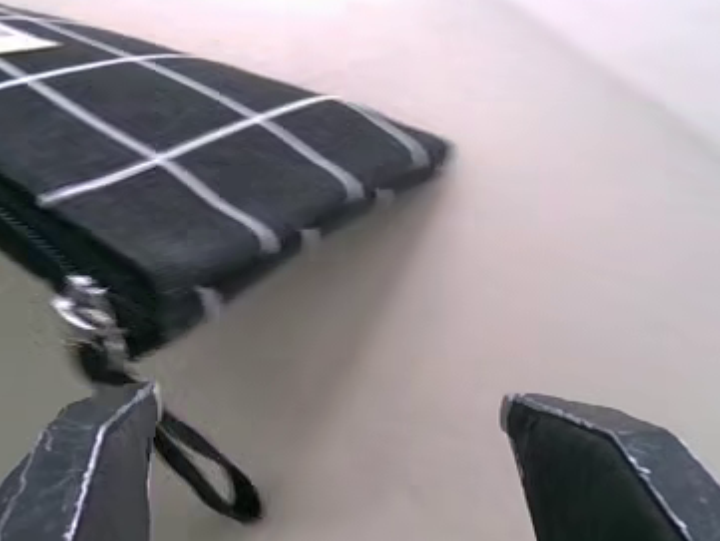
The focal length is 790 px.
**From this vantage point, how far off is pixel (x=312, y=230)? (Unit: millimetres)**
152 mm from the camera.

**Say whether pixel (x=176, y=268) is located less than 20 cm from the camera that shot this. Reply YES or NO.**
YES

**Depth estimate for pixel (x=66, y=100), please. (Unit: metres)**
Maybe 0.156 m.

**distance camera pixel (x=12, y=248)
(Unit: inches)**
I'd say 4.9 in.

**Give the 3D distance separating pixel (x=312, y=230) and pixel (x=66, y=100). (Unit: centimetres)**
It comes to 5.7 cm.

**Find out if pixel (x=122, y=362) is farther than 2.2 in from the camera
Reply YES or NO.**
YES

